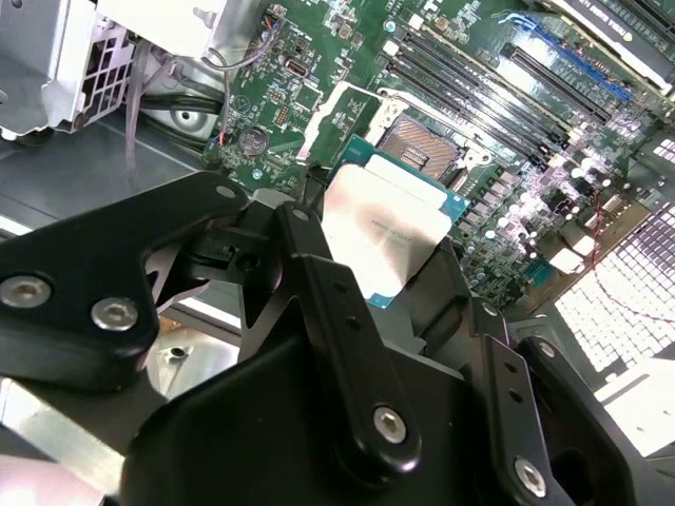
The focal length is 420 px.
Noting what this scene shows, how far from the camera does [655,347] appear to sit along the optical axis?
0.244 m

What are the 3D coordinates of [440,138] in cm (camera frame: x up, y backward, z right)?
(8.3, -31.0, 7.8)

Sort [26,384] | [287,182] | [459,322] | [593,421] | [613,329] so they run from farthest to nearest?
1. [287,182]
2. [613,329]
3. [459,322]
4. [593,421]
5. [26,384]

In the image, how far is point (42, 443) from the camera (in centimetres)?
6.2

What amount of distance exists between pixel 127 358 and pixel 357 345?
0.124 feet

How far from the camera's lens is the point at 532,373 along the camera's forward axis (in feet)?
0.363

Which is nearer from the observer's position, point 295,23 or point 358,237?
point 358,237

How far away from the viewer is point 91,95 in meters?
0.242

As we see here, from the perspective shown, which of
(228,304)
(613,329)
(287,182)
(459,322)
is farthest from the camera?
(287,182)

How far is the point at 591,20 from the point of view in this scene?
0.208m

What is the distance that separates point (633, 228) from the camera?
11.54 inches

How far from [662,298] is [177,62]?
1.163 ft

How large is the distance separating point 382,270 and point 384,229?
1.5 cm

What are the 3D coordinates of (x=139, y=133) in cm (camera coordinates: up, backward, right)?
(8.6, -30.7, -14.5)

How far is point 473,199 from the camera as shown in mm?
338

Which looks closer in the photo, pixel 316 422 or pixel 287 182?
pixel 316 422

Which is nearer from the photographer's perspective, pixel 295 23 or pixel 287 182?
pixel 295 23

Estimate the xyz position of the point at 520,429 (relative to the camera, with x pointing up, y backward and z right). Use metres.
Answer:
(-0.034, -0.078, 0.035)

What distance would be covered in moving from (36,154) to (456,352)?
9.91 inches

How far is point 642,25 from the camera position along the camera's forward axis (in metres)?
0.269

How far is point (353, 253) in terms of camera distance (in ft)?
0.481

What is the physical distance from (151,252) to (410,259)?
0.091m

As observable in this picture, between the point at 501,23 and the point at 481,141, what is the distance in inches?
3.09
